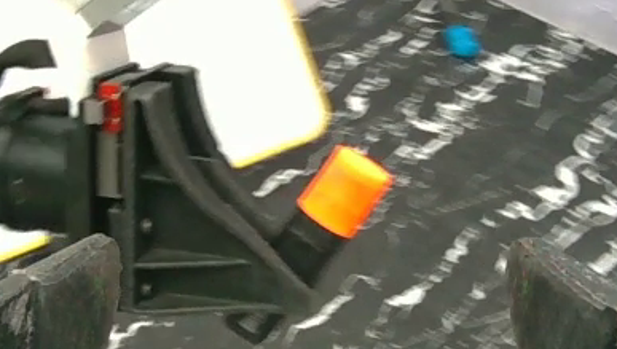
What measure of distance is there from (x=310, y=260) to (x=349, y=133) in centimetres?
37.2

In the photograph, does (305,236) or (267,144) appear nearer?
(305,236)

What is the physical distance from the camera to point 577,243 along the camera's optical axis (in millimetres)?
540

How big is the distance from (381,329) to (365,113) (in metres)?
0.246

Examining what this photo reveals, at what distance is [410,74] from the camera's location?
72.4cm

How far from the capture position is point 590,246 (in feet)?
1.761

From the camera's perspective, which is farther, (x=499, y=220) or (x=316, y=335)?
(x=499, y=220)

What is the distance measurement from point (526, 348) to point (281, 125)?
51.2cm

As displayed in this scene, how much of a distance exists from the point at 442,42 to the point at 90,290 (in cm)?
66.8

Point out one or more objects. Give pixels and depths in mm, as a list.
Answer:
- capped pen (343, 193): 293 mm

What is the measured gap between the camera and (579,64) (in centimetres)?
69.2

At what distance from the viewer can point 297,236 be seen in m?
0.309

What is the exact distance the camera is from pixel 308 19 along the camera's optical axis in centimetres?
82.5

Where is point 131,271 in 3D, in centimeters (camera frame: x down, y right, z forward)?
(4.1, -7.4, 29.4)

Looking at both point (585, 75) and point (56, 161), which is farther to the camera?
point (585, 75)

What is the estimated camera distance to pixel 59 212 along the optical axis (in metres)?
0.299

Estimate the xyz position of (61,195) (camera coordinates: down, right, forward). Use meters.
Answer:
(0.009, -0.103, 0.295)

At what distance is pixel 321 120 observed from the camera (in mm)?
639
